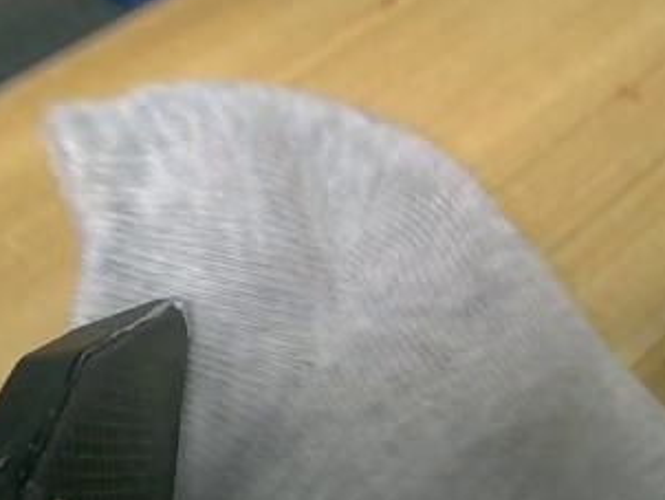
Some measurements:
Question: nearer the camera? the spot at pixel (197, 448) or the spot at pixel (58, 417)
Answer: the spot at pixel (58, 417)

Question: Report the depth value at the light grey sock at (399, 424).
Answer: 11 centimeters

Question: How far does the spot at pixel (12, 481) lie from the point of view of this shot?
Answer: 7 centimeters

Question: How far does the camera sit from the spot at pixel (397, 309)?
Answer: 12 centimeters

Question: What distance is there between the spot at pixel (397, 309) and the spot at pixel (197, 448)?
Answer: 3 centimeters

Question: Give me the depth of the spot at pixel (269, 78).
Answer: 16 centimeters

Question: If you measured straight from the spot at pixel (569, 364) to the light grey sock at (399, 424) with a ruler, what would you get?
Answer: 3 centimeters

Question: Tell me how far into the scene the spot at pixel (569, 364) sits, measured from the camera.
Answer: 12 centimeters

